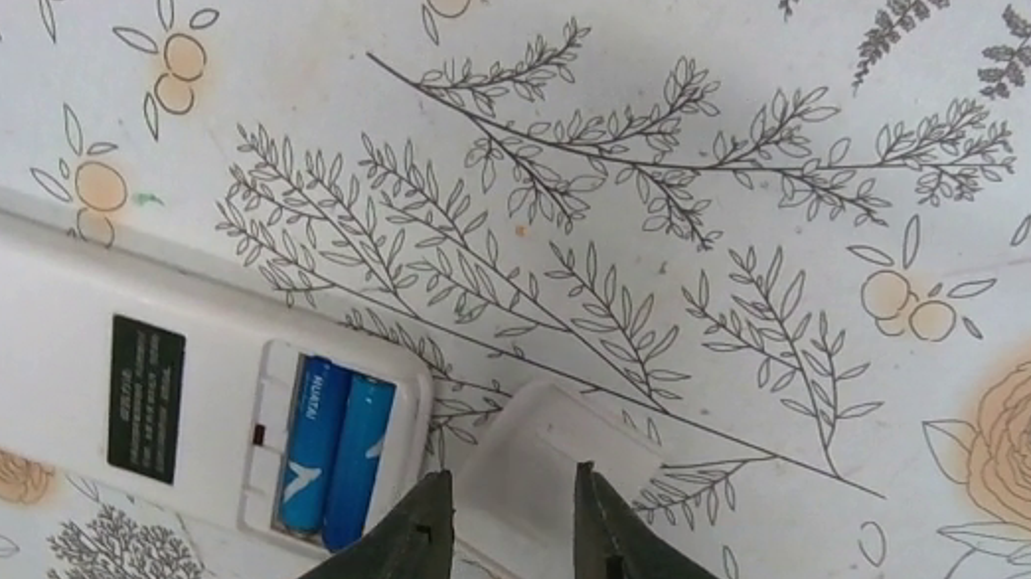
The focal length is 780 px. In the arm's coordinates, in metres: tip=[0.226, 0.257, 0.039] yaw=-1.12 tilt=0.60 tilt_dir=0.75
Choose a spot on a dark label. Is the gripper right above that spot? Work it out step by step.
Dark label: pixel (149, 354)
Going straight down, the gripper lands at: (537, 443)
Offset right in the image ≈ -0.081 m
Offset up in the image ≈ 0.021 m
Image right, in the arm's axes = (cos(yaw), sin(yaw)) = (cos(-1.12), sin(-1.12)) = (0.436, -0.900)
Image up, in the arm's axes = (-sin(yaw), cos(yaw)) = (0.900, 0.436)
Move = offset right × image right + offset up × image up = -0.081 × (0.436, -0.900) + 0.021 × (0.900, 0.436) = (-0.016, 0.082) m
Target = tip + move = (0.226, 0.257) + (-0.016, 0.082) = (0.210, 0.339) m
Distance to move = √((-0.016)² + 0.082²) = 0.084 m
Lined up (within 0.02 m)? 0.084 ≥ 0.02, so no
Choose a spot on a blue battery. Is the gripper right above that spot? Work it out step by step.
Blue battery: pixel (324, 382)
Going straight down, the gripper lands at: (537, 443)
Offset right in the image ≈ -0.042 m
Offset up in the image ≈ 0.016 m
Image right, in the arm's axes = (cos(yaw), sin(yaw)) = (cos(-1.12), sin(-1.12)) = (0.436, -0.900)
Image up, in the arm's axes = (-sin(yaw), cos(yaw)) = (0.900, 0.436)
Move = offset right × image right + offset up × image up = -0.042 × (0.436, -0.900) + 0.016 × (0.900, 0.436) = (-0.004, 0.045) m
Target = tip + move = (0.226, 0.257) + (-0.004, 0.045) = (0.222, 0.302) m
Distance to move = √((-0.004)² + 0.045²) = 0.045 m
Lined up (within 0.02 m)? 0.045 ≥ 0.02, so no
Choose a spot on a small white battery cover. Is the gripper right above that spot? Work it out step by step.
Small white battery cover: pixel (512, 491)
Going straight down, the gripper lands at: (537, 443)
Offset right in the image ≈ -0.006 m
Offset up in the image ≈ -0.012 m
Image right, in the arm's axes = (cos(yaw), sin(yaw)) = (cos(-1.12), sin(-1.12)) = (0.436, -0.900)
Image up, in the arm's axes = (-sin(yaw), cos(yaw)) = (0.900, 0.436)
Move = offset right × image right + offset up × image up = -0.006 × (0.436, -0.900) + (-0.012) × (0.900, 0.436) = (-0.013, 0.000) m
Target = tip + move = (0.226, 0.257) + (-0.013, 0.000) = (0.213, 0.257) m
Distance to move = √((-0.013)² + 0.000²) = 0.013 m
Lined up (within 0.02 m)? 0.013 < 0.02, so yes
